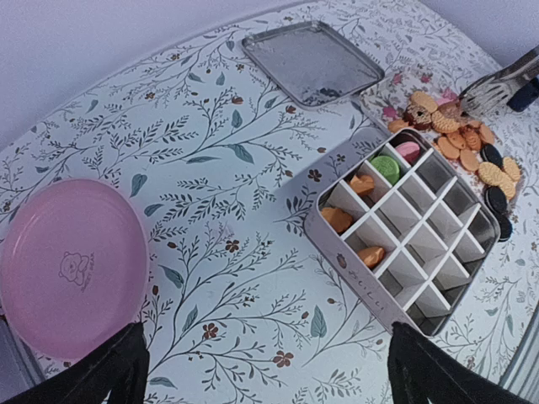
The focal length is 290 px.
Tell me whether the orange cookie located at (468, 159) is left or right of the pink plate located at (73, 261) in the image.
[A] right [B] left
[A] right
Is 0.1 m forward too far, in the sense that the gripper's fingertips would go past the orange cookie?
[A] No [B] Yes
[A] No
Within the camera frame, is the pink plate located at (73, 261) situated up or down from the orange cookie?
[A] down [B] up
[A] down
